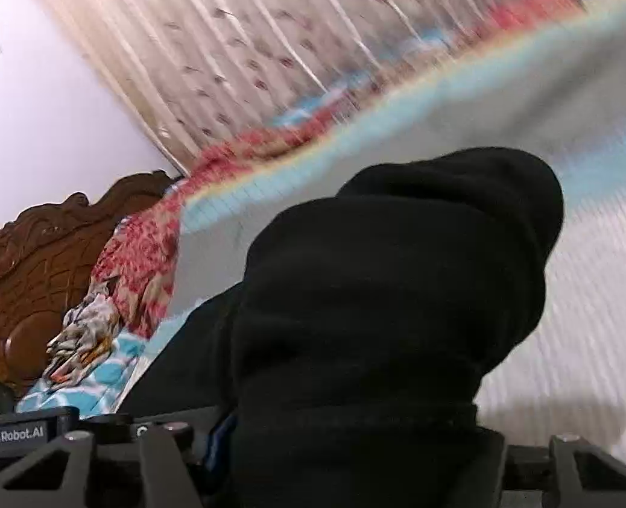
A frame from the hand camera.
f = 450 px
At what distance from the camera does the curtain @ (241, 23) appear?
The depth of the curtain @ (241, 23) is 1.26 m.
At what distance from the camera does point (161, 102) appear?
The depth of point (161, 102) is 1.58 m.
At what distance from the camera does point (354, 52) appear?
The depth of point (354, 52) is 1.18 m.
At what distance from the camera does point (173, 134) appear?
The depth of point (173, 134) is 1.64 m.
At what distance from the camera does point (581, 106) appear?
The depth of point (581, 106) is 0.37 m.
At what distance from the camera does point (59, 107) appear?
The depth of point (59, 107) is 1.35 m.
